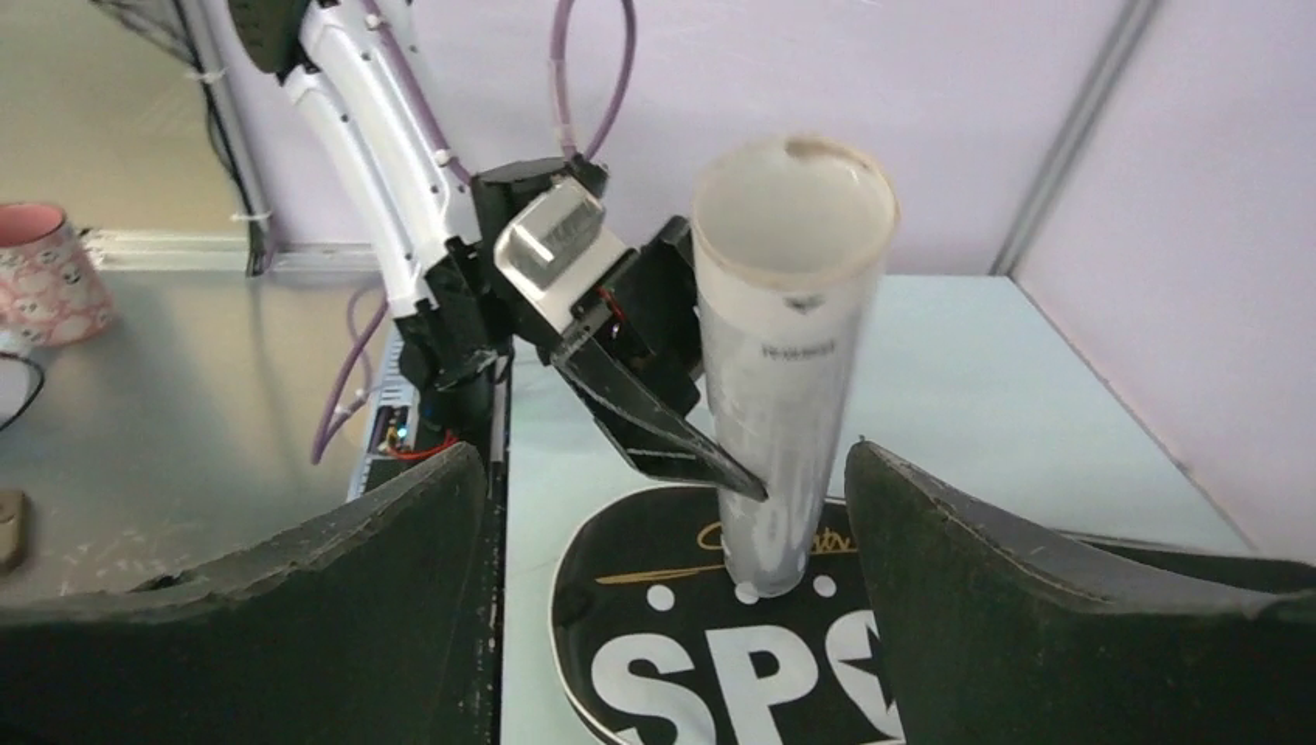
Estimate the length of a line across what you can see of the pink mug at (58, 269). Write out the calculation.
True size ≈ 13.8 cm
Edge pixels: (58, 207), (58, 346)
Size in pixels = 346 - 207 = 139 px
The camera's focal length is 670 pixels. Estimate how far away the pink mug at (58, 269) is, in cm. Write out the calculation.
Depth = focal length · true size / size in pixels = 670 · 13.8 / 139 = 66.5 cm
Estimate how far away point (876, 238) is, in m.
0.21
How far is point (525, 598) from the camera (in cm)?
52.6
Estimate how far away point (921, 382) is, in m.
0.77
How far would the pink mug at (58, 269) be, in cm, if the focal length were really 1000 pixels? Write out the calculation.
Depth = focal length · true size / size in pixels = 1000 · 13.8 / 139 = 99.3 cm
